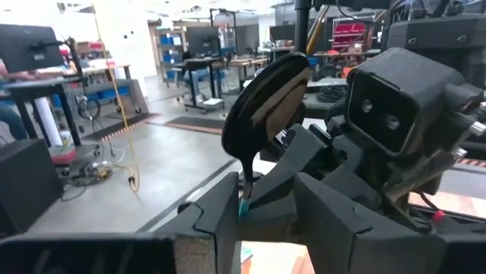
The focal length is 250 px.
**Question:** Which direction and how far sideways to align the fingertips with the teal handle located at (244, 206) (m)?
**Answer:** 0.011 metres to the left

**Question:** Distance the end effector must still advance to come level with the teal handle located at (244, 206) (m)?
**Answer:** 0.016 metres

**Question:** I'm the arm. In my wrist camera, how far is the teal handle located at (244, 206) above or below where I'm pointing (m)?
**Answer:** 0.024 metres down

